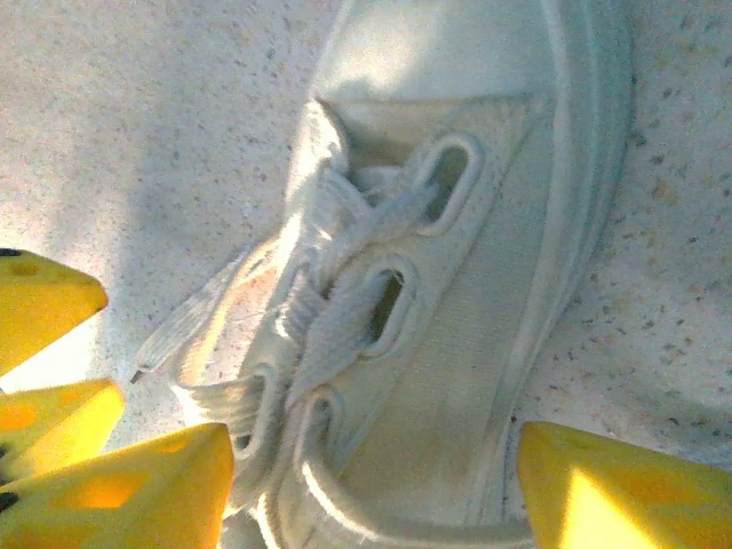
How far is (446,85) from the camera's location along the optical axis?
10.2cm

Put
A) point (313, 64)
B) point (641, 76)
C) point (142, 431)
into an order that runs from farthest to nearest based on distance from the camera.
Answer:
point (142, 431)
point (313, 64)
point (641, 76)

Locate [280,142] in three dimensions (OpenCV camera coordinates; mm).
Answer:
(-39, -62, 202)

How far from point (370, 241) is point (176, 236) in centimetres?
18.8

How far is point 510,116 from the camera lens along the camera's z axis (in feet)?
0.31

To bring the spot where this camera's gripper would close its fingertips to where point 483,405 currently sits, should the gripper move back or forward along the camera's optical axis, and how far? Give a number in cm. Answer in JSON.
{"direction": "forward", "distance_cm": 1.9}

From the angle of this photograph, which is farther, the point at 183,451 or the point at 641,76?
the point at 641,76

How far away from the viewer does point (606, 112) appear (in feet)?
0.34

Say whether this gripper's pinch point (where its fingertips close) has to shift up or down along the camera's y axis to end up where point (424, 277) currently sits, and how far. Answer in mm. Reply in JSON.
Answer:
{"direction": "up", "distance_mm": 35}

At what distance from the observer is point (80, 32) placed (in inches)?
11.52

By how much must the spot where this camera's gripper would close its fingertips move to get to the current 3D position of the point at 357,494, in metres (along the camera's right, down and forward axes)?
(-0.004, 0.016, 0.011)

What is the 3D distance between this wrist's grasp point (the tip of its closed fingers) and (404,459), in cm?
1.8

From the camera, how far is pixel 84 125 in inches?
12.03

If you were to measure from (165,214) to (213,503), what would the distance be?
21.5cm

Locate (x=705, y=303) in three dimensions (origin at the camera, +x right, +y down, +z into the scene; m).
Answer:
(0.092, 0.007, 0.120)

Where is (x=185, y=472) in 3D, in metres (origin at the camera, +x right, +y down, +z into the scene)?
(-0.030, 0.032, 0.073)

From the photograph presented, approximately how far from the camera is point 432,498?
11.2cm

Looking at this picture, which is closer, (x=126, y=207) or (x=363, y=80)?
(x=363, y=80)

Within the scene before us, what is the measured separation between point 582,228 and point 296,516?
0.314 feet

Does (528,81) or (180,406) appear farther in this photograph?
(180,406)

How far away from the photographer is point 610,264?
0.434 feet

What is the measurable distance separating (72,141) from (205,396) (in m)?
0.30

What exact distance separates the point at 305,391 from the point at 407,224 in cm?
4.5

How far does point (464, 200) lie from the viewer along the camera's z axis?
10.0 cm

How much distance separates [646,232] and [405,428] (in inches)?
3.46

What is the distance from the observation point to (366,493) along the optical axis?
10.5 cm

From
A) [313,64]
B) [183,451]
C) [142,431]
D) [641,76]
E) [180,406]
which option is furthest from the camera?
[142,431]
